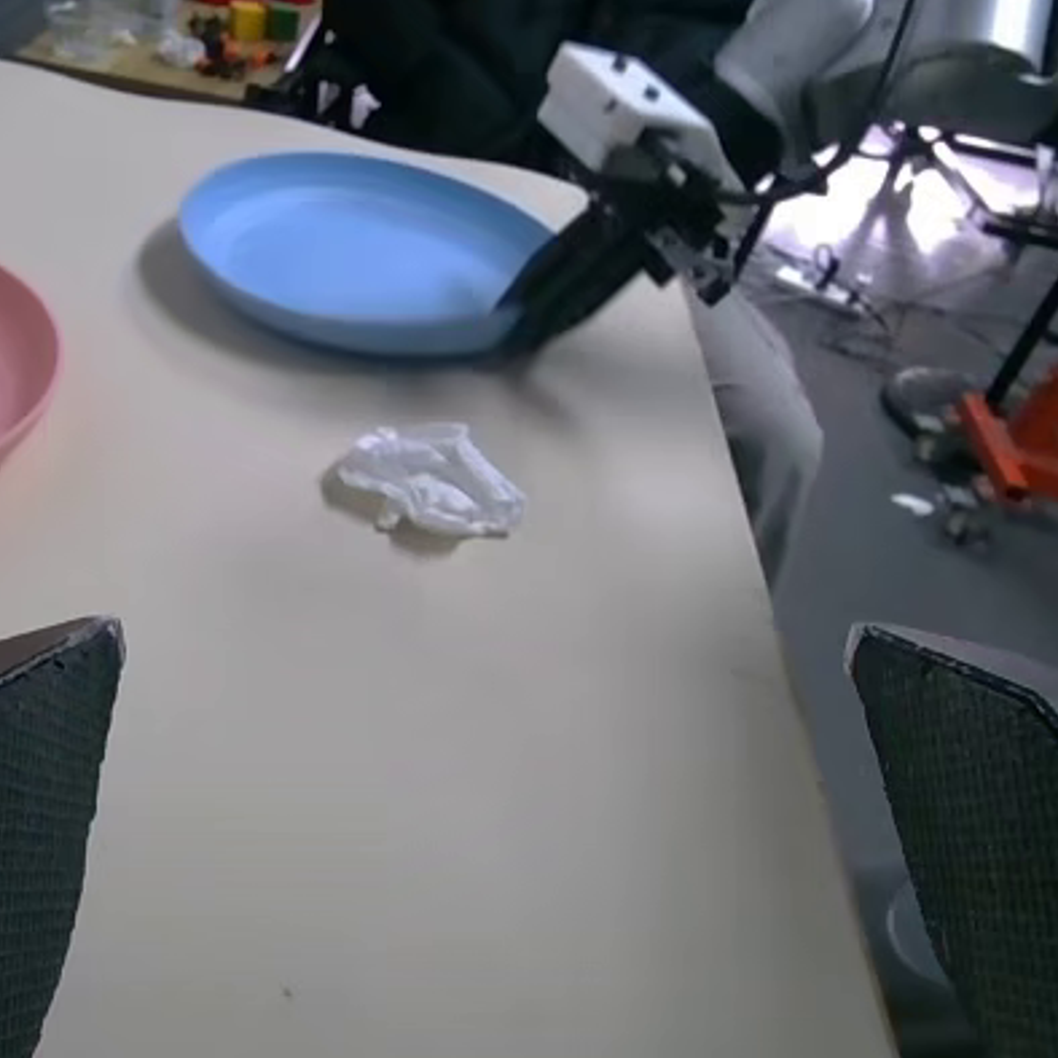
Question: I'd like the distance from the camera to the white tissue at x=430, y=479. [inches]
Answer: Approximately 14.9 inches.

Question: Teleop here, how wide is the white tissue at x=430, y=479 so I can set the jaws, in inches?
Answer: Just about 2.4 inches.

